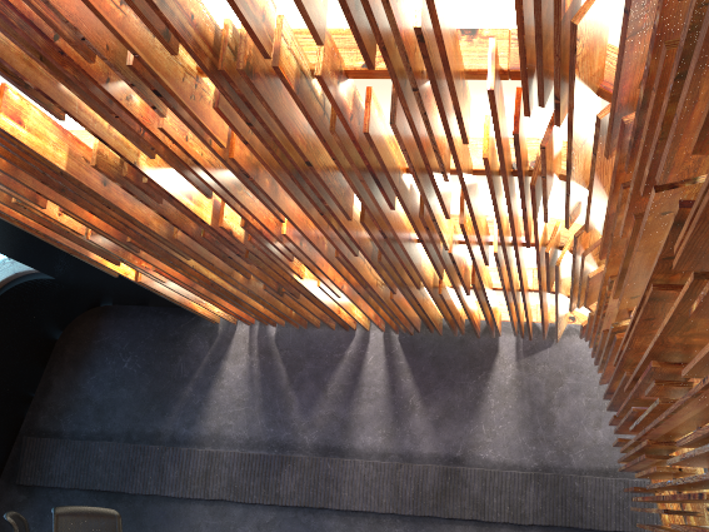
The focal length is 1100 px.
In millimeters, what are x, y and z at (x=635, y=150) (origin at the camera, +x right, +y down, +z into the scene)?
(993, -406, 3833)

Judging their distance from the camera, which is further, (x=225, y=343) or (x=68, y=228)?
(x=225, y=343)

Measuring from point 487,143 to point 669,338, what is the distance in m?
1.14

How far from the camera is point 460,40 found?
4.27 m

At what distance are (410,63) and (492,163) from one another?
1358 mm

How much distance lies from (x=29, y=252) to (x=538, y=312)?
4.64m

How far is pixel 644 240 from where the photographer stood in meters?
4.25

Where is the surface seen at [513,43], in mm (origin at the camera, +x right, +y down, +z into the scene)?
(624, -872, 4233)

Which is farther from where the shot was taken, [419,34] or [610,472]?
[610,472]

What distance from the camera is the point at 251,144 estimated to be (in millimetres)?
4836

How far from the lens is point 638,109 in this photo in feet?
11.3

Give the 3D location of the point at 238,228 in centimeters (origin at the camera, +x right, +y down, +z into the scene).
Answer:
(-72, -24, 682)

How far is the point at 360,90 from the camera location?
5.91 m

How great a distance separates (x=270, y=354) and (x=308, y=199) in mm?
5129

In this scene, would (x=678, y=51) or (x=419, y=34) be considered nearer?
(x=678, y=51)

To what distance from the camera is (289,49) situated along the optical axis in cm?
403

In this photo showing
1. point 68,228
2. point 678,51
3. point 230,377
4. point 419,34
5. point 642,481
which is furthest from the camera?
point 230,377

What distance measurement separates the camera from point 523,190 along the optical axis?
525cm

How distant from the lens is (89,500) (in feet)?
35.2

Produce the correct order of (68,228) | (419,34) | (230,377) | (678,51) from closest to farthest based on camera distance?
1. (678,51)
2. (419,34)
3. (68,228)
4. (230,377)

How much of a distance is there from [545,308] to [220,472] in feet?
11.8

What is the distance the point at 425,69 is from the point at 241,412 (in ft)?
22.7

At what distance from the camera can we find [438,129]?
4.68m
